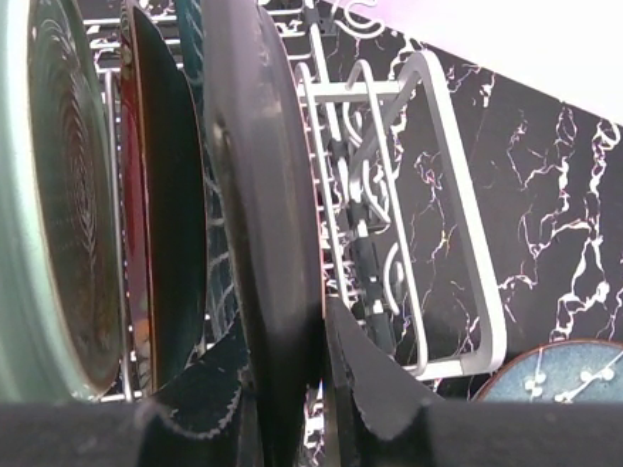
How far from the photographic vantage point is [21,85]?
0.118m

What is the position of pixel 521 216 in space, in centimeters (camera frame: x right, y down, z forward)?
(19.6, -1.6, 52.2)

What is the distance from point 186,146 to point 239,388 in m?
0.096

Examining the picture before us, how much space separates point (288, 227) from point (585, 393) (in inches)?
16.73

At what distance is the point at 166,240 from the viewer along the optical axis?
0.152 m

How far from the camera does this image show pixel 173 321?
6.27 inches

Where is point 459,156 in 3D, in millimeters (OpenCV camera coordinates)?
(64, -33, 243)

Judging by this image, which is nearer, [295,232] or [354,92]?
[295,232]

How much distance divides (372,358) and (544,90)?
550 mm

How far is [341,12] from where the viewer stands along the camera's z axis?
1.655 feet

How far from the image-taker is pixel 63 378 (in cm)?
13.6

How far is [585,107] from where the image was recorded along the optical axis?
571 mm

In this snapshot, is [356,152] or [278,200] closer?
[278,200]

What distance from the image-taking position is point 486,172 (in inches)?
20.89

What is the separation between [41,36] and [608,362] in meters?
0.454

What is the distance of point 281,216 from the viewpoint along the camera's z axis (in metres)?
0.098

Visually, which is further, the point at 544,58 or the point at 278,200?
the point at 544,58

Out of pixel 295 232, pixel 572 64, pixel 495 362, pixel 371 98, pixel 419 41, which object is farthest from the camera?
pixel 419 41

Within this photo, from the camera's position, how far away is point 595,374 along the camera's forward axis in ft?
1.447

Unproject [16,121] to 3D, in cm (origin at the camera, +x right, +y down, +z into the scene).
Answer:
(-6.2, -2.4, 11.5)

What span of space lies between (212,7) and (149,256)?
0.263 ft

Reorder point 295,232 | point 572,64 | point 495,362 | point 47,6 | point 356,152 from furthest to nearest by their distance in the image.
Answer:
1. point 572,64
2. point 356,152
3. point 495,362
4. point 47,6
5. point 295,232

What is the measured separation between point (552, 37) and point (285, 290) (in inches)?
19.73
